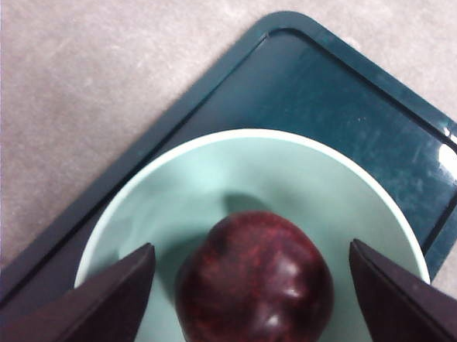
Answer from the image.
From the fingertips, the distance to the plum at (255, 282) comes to 10 millimetres.
